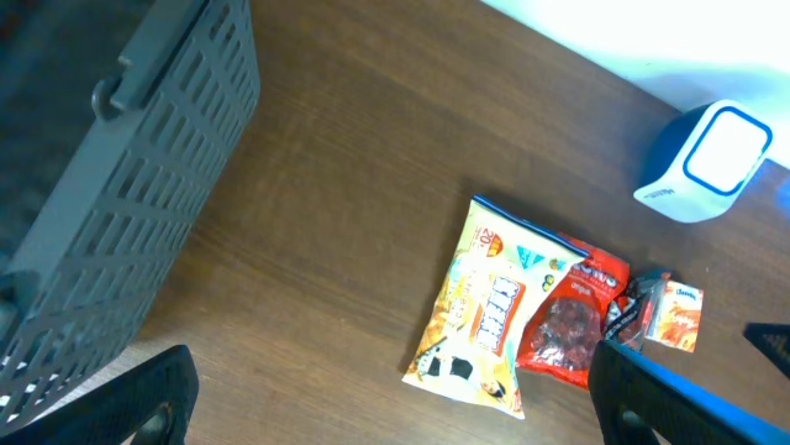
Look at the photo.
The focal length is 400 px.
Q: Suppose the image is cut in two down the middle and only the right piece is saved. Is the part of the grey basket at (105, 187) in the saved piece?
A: no
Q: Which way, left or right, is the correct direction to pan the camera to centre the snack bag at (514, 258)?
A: right
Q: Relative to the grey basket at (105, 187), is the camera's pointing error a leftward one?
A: no
